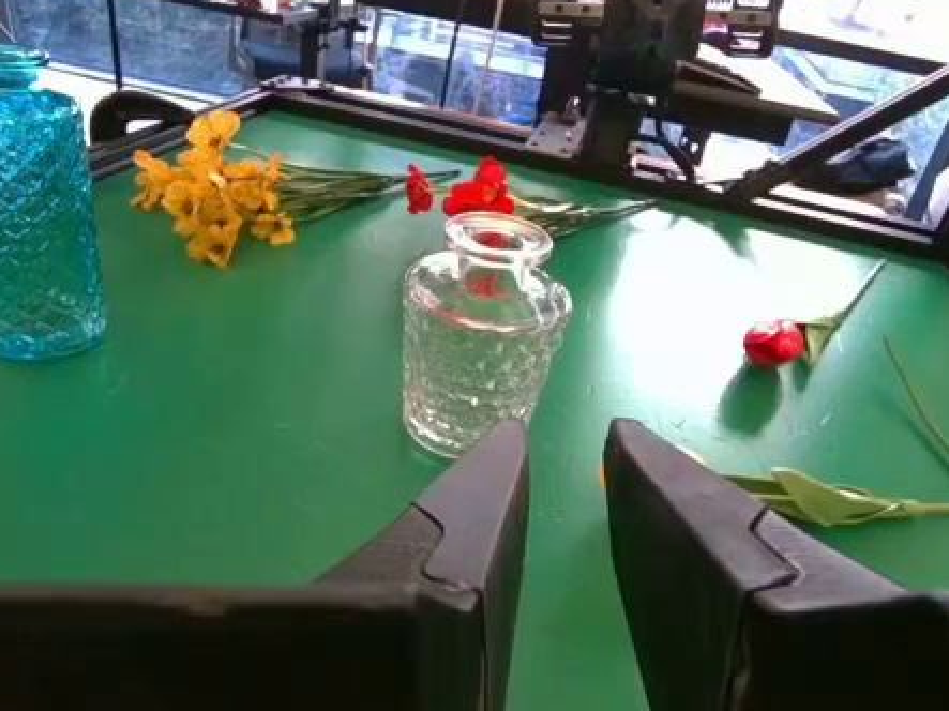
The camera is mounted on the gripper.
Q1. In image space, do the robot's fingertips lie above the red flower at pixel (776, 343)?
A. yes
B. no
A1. B.

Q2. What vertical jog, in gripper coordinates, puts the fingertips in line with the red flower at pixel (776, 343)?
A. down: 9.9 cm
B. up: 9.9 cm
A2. A.

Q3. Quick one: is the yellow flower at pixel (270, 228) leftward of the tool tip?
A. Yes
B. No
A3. A.

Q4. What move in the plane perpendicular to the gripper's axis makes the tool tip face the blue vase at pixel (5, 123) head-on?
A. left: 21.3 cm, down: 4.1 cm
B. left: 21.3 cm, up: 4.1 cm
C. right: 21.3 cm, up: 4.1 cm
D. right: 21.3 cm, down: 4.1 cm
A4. B.

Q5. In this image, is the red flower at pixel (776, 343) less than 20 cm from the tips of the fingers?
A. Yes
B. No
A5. B.

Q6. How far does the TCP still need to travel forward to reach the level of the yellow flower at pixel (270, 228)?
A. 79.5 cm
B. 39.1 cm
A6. B.

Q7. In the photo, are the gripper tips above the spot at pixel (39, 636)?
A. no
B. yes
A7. B.

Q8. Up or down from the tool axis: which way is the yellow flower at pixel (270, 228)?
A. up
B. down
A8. B.

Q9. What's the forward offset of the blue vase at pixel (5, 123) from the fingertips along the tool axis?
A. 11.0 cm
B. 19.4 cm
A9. B.

